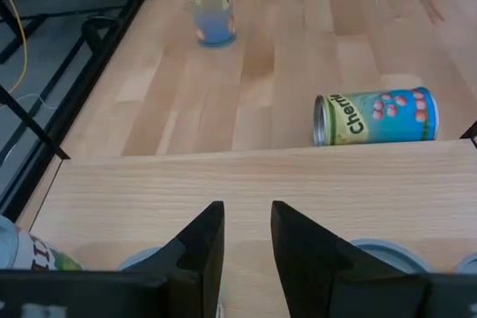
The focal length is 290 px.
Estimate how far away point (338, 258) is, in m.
0.064
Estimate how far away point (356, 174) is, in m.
0.247
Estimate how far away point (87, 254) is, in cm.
23.9
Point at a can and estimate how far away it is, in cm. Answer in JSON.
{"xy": [390, 116], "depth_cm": 25.9}
